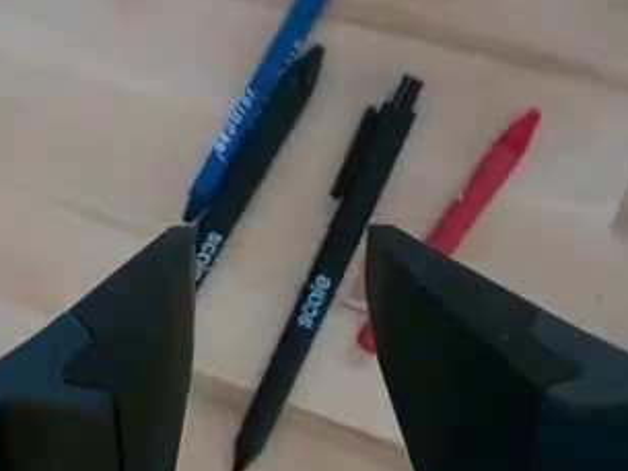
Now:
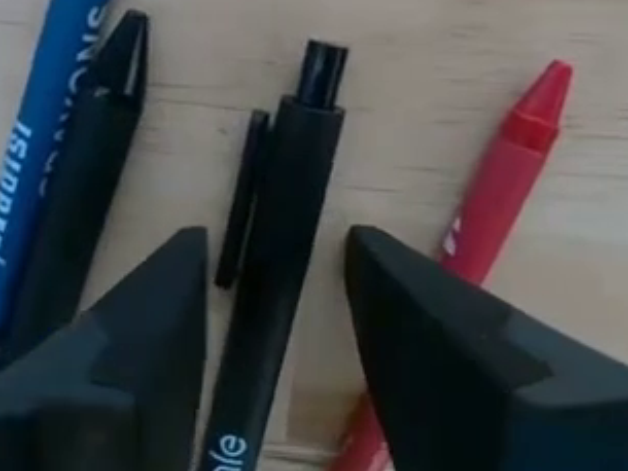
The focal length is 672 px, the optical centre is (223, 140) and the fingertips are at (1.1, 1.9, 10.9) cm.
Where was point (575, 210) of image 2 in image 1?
[535, 192]
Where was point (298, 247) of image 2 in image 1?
[377, 184]
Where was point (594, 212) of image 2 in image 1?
[545, 195]
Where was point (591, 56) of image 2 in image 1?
[554, 107]
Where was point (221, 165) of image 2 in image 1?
[346, 129]
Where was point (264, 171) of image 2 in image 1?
[366, 141]
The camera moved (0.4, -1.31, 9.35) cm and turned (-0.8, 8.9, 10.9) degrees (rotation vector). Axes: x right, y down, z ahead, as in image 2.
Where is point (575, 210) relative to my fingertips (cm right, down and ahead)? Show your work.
Same point in image 1: (535, 192)
Lens distortion: small
With the camera's turn undone = (535, 192) rotated by (0.8, -8.9, -10.9) degrees = (419, 133)
Shift in x = 419 - 575 = -156 px
Pixels from centre = 419 - 223 = 196 px
Depth = (focal length * move right - pixels from centre * move ahead) / shift = (672 * 0.4 - 196 * 9.35) / (-156) = (268.8 - 1832.6) / (-156) = -1563.8 / (-156) = 10.0 cm
Right of the camera = (x - centre x) * depth / focal length = (575 - 223) * 10.0 / 672 = 5.2 cm
Down from the camera = (y - centre y) * depth / focal length = (210 - 140) * 10.0 / 672 = 1.0 cm
From the fingertips = (right, down, depth) - fingertips = (5.2, 1.0, 10.0) - (1.1, 1.9, 10.9) = (4.1, -0.9, -0.9) cm
Between the fingers? maybe
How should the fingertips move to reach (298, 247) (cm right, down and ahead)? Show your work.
Same point in image 1: (377, 184)
Lens distortion: small
With the camera's turn undone = (377, 184) rotated by (0.8, -8.9, -10.9) degrees = (275, 154)
Shift in y = 154 - 247 = -93 px
Pixels from centre = 154 - 140 = 14 px
Depth = (focal length * move down - pixels from centre * move ahead) / shift = (672 * (-1.31) - 14 * 9.35) / (-93) = (-880.32 - 130.9) / (-93) = -1011.22 / (-93) = 10.9 cm
Right of the camera = (x - centre x) * depth / focal length = (298 - 223) * 10.9 / 672 = 1.2 cm
Down from the camera = (y - centre y) * depth / focal length = (247 - 140) * 10.9 / 672 = 1.7 cm
From the fingertips = (right, down, depth) - fingertips = (1.2, 1.7, 10.9) - (1.1, 1.9, 10.9) = (0.1, -0.2, 0.0) cm
Between the fingers? yes
